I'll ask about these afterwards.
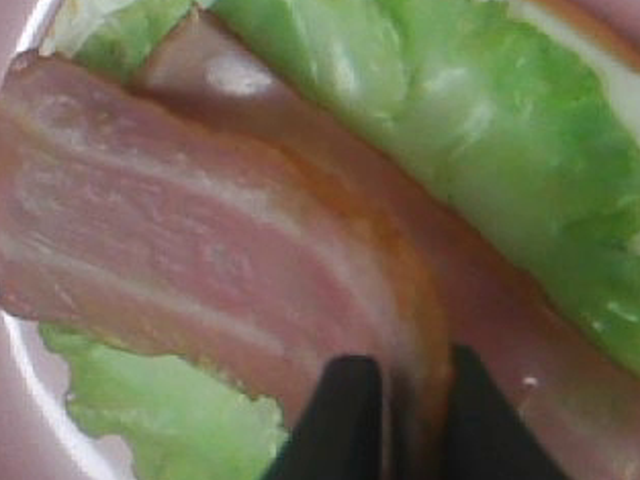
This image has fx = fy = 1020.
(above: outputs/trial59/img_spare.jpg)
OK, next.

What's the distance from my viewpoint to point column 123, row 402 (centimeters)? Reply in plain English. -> The picture puts point column 123, row 402 at a depth of 19.6 centimeters.
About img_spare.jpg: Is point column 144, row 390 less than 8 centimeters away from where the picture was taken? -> Nope
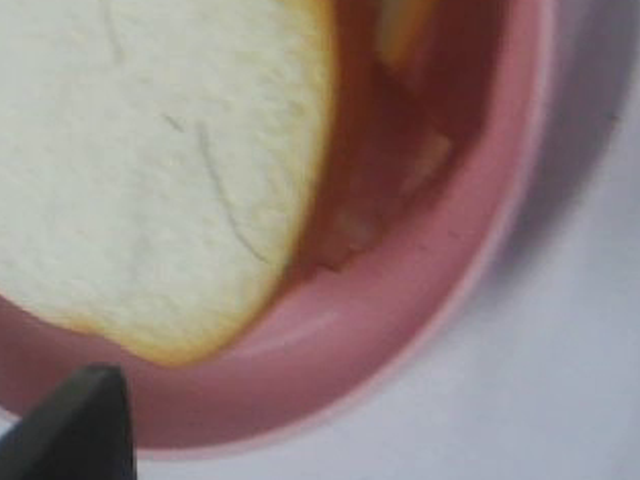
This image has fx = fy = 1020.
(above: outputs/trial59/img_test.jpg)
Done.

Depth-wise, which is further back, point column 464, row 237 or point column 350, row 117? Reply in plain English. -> Looking at point column 464, row 237 and point column 350, row 117, the one further back is point column 464, row 237.
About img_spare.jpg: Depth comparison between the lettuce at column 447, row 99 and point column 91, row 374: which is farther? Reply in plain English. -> From the camera's viewpoint, the farther of the lettuce at column 447, row 99 and point column 91, row 374 is point column 91, row 374.
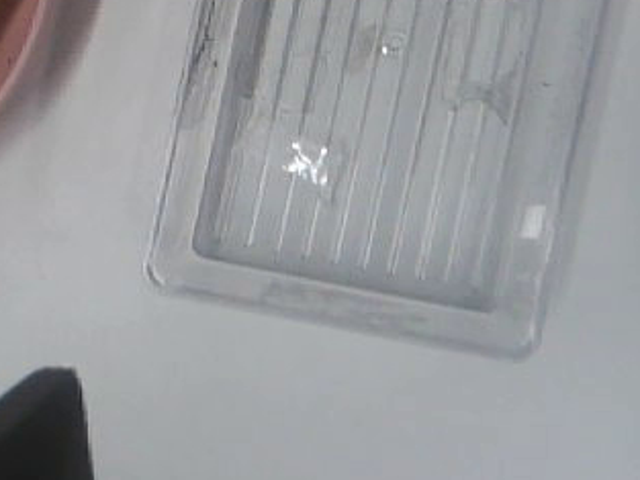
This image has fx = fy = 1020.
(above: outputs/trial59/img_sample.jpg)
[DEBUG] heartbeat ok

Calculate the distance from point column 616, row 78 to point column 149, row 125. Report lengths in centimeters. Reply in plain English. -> Point column 616, row 78 and point column 149, row 125 sit about 17.5 centimeters from each other.
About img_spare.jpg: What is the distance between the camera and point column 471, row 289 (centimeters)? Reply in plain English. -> The camera sees point column 471, row 289 at a depth of 16.0 centimeters.
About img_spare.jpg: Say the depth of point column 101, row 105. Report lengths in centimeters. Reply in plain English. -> Point column 101, row 105 sits 16.8 centimeters from the camera.
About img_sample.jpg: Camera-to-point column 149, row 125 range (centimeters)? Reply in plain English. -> Relative to the camera, point column 149, row 125 sits at a depth of 38.1 centimeters.
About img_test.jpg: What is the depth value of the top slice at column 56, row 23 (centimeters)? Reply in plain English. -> The range from the camera to the top slice at column 56, row 23 is 20.0 centimeters.
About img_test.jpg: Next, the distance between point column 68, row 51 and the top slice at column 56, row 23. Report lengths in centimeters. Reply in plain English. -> Point column 68, row 51 and the top slice at column 56, row 23 sit about 0.6 centimeters from each other.
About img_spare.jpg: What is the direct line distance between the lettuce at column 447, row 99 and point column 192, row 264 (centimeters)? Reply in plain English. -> A straight line from the lettuce at column 447, row 99 to point column 192, row 264 would be 4.7 centimeters long.
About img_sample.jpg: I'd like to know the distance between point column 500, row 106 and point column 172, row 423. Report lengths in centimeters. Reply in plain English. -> The 3D distance between point column 500, row 106 and point column 172, row 423 comes to 17.0 centimeters.
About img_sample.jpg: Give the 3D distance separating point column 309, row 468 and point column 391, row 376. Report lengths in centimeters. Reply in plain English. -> The straight-line distance between point column 309, row 468 and point column 391, row 376 is 4.6 centimeters.
